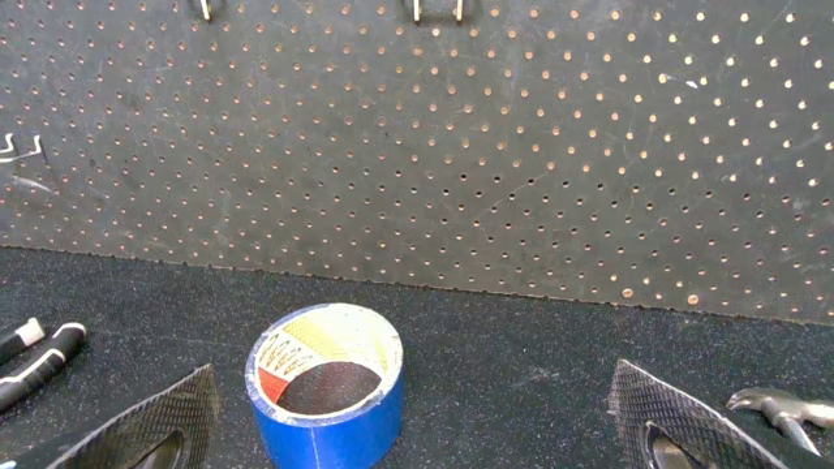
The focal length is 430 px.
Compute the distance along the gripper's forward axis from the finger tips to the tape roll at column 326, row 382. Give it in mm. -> 132 mm along the approach axis.
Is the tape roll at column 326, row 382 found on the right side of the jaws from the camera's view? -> nope
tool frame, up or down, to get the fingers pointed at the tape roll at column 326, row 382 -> Shift down.
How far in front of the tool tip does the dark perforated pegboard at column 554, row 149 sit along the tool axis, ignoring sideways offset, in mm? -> 236 mm.
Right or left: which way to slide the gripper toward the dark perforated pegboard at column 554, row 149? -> Right!
